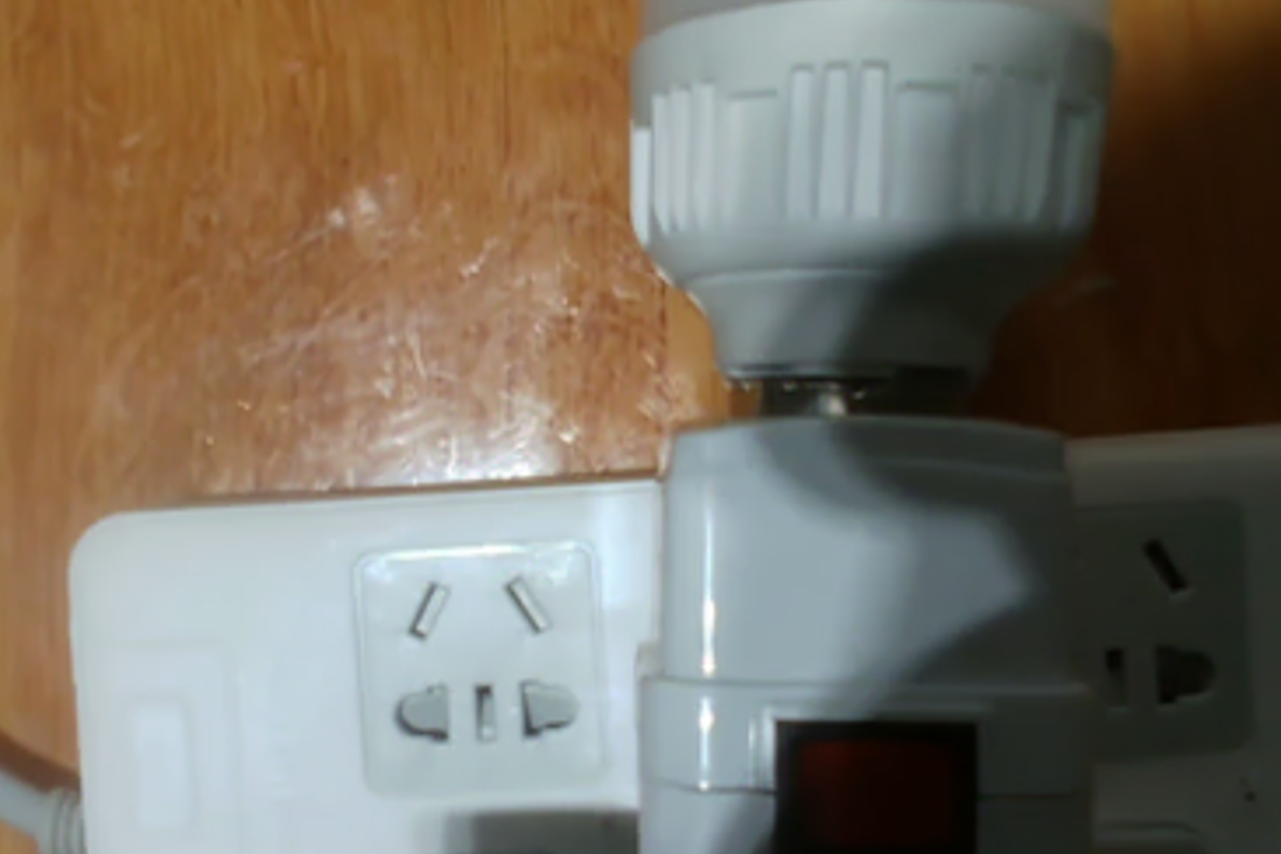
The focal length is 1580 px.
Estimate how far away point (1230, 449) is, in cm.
21.0
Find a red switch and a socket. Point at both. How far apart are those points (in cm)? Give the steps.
Red switch: at (862, 796), depth: about 14.9 cm
Socket: at (484, 659), depth: about 21.8 cm
Offset in the image plane: about 3.8 cm
Depth offset = 21.8 - 14.9 = 6.9 cm
Total distance = sqrt(offset in the image plane^2 + depth offset^2) = sqrt(3.8^2 + 6.9^2) = 7.9 cm
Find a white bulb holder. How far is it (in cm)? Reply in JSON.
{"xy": [862, 687], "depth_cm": 15.0}
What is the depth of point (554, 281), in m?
0.244
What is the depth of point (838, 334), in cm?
15.5
